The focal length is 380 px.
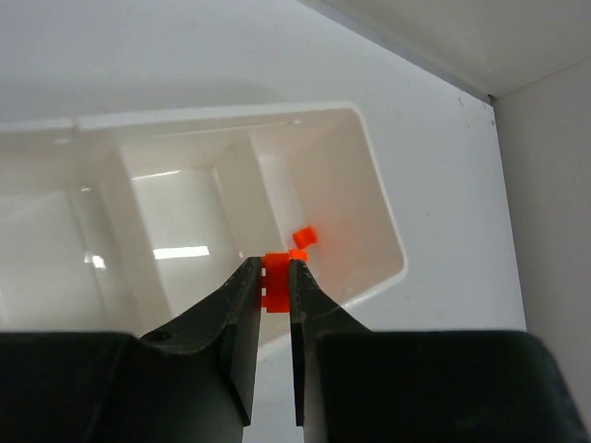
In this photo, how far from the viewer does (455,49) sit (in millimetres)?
540

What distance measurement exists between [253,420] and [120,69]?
0.29 metres

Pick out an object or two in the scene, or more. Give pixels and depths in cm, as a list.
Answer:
- small orange brick (277, 281): 14.3 cm
- white tray (216, 115): 21.5 cm

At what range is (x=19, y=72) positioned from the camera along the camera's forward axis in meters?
0.24

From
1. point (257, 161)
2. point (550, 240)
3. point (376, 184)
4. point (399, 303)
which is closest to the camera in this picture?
point (257, 161)

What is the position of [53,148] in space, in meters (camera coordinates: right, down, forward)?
(-0.113, -0.034, 0.175)

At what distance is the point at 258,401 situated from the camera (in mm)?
299

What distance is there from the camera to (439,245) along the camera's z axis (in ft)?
1.58

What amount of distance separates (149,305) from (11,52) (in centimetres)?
18.7

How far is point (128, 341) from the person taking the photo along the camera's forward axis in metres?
0.04

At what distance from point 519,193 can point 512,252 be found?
107mm

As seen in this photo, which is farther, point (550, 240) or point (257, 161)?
point (550, 240)

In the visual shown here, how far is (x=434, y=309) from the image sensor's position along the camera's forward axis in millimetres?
450

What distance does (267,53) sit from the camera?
1.214 feet

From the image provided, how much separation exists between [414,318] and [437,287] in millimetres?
61

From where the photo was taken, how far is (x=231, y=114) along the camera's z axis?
221 millimetres

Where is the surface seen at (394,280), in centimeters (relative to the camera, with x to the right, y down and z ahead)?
(7.4, 4.4, 28.0)

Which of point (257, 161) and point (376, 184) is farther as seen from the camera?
point (376, 184)
